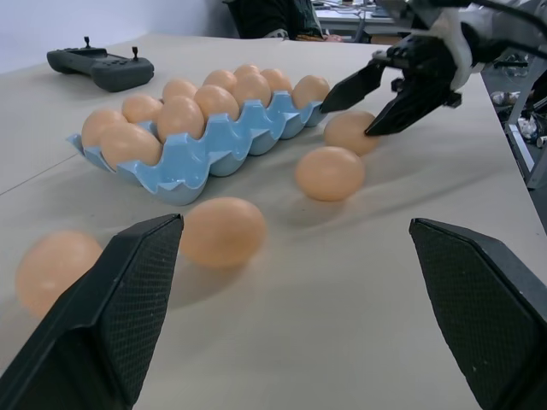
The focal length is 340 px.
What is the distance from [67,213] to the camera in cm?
24.3

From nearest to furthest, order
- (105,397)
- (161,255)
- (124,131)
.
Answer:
(105,397) → (161,255) → (124,131)

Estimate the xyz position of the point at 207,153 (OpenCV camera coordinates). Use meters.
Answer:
(-0.050, -0.042, 0.269)

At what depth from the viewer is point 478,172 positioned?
0.922 feet

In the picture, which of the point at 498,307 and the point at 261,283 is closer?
the point at 498,307

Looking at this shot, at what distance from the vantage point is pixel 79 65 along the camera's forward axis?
19.40 inches

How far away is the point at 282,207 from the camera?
242mm

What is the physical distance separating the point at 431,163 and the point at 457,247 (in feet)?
0.791

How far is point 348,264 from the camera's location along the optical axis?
19.1 cm

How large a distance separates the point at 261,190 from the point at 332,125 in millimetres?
90

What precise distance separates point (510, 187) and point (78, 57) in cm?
57.2

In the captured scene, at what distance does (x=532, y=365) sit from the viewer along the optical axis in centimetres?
5.6

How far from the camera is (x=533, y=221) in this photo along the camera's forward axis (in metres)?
0.224

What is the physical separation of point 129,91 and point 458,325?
0.527 m

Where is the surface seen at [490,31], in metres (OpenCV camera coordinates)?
(0.182, -0.145, 0.271)

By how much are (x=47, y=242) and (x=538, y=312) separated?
183mm

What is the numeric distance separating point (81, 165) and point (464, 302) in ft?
1.041

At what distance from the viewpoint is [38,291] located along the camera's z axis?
142 mm

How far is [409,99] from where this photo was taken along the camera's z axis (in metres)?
0.273

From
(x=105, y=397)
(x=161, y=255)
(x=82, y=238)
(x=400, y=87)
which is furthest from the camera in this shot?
(x=400, y=87)

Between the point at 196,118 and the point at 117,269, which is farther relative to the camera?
the point at 196,118

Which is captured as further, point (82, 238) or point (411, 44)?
point (411, 44)

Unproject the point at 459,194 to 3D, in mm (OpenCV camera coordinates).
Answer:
(144, -9, 252)
